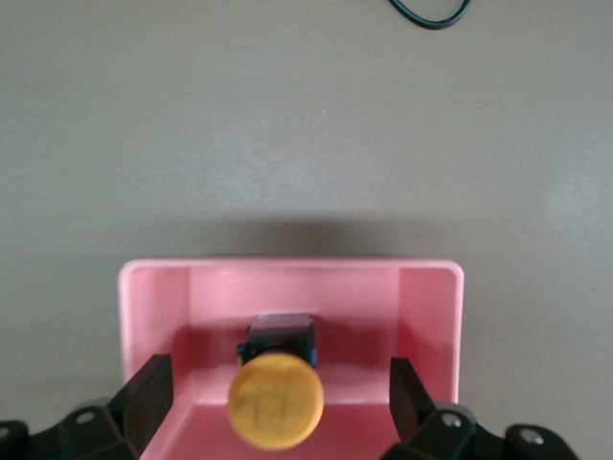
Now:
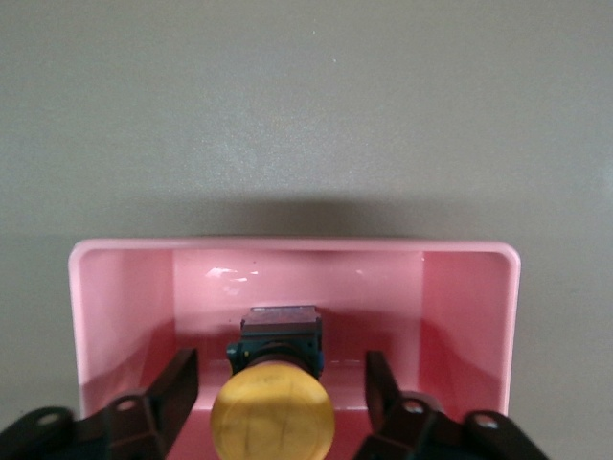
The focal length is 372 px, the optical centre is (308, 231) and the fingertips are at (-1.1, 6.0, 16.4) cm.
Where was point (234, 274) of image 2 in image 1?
[241, 287]
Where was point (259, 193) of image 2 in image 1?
[261, 219]
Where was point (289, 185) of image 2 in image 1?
[287, 212]
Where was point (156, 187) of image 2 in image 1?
[176, 214]
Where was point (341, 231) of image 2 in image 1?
[330, 251]
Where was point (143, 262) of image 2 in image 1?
[169, 277]
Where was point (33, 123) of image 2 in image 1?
[74, 162]
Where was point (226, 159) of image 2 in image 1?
[235, 191]
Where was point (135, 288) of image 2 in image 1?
[163, 298]
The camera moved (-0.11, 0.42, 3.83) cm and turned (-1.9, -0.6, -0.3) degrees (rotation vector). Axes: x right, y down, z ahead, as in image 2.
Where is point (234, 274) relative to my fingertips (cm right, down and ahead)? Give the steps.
Same point in image 1: (241, 287)
Lens distortion: small
With the camera's turn undone = (241, 287) rotated by (1.9, 0.6, 0.3) degrees = (245, 274)
Shift in x = 245 − 234 = 11 px
Pixels from centre = 245 − 308 = -63 px
Depth = (focal length × move right − pixels from centre × move ahead) / shift = (372 × (-0.11) − (-63) × 3.83) / 11 = (-40.92 − (-241.29)) / 11 = 200.37 / 11 = 18.2 cm
Right of the camera = (x − centre x) × depth / focal length = (234 − 308) × 18.2 / 372 = -3.6 cm
Down from the camera = (y − centre y) × depth / focal length = (274 − 231) × 18.2 / 372 = 2.1 cm
From the fingertips = (right, down, depth) − fingertips = (-3.6, 2.1, 18.2) − (-1.1, 6.0, 16.4) = (-2.5, -3.9, 1.8) cm
Between the fingers? no
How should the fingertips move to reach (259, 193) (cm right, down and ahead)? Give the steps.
Same point in image 1: (261, 219)
Lens distortion: small
With the camera's turn undone = (261, 219) rotated by (1.9, 0.6, 0.3) degrees = (265, 206)
Shift in y = 206 − 193 = 13 px
Pixels from centre = 206 − 231 = -25 px
Depth = (focal length × move down − pixels from centre × move ahead) / shift = (372 × 0.42 − (-25) × 3.83) / 13 = (156.24 − (-95.75)) / 13 = 251.99 / 13 = 19.4 cm
Right of the camera = (x − centre x) × depth / focal length = (259 − 308) × 19.4 / 372 = -2.6 cm
Down from the camera = (y − centre y) × depth / focal length = (193 − 231) × 19.4 / 372 = -2.0 cm
From the fingertips = (right, down, depth) − fingertips = (-2.6, -2.0, 19.4) − (-1.1, 6.0, 16.4) = (-1.5, -8.0, 3.0) cm
Between the fingers? no
